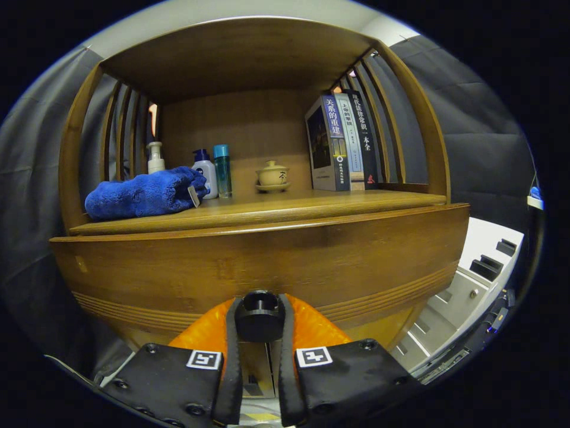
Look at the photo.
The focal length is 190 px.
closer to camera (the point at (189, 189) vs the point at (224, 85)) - the point at (189, 189)
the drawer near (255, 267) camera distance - 0.143 m
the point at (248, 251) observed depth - 0.141 m
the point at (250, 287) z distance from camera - 0.144 m
